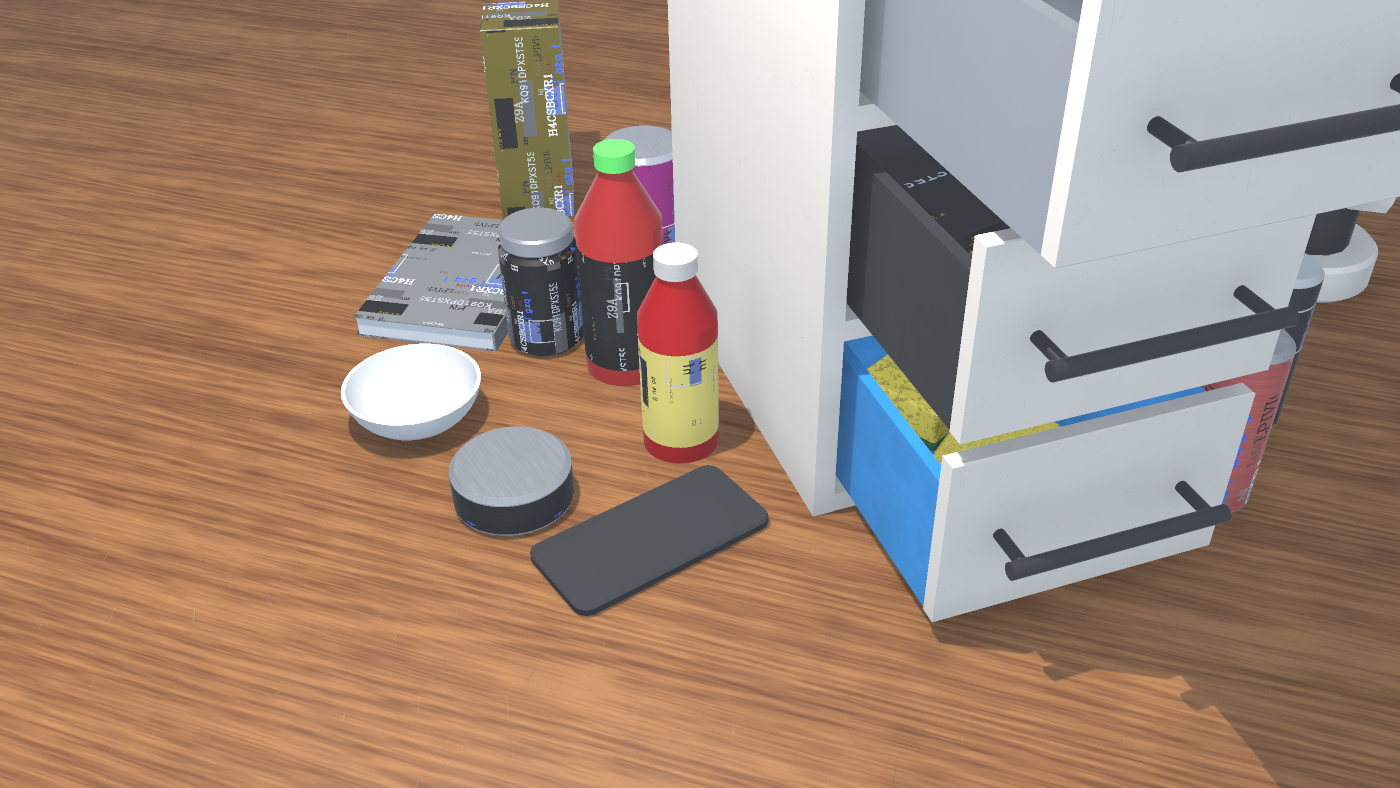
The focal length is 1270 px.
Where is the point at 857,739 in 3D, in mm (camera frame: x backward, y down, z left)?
(-732, 199, -91)

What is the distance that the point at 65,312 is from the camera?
3.640 ft

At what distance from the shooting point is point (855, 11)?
2.209 ft

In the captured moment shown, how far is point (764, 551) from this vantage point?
0.86 m

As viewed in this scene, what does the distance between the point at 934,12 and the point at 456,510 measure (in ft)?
1.54

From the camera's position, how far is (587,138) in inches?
53.97

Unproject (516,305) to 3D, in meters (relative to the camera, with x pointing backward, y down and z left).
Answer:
(-1.014, -0.070, 0.146)

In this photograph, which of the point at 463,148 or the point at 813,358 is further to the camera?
the point at 463,148

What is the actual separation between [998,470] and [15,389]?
0.78m

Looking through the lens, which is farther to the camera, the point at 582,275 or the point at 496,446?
the point at 582,275

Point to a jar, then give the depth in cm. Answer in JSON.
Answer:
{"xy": [540, 281], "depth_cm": 99.5}

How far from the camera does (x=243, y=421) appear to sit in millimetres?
981

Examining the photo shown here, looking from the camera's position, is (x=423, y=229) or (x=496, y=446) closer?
(x=496, y=446)

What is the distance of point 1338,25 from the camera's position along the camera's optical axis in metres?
0.54

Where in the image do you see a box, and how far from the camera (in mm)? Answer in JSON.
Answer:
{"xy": [528, 105], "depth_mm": 1160}

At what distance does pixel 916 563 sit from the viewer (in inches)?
31.09

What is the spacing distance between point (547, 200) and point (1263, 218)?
29.82 inches

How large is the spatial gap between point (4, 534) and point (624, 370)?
454 mm

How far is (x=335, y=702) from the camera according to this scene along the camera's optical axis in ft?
2.49
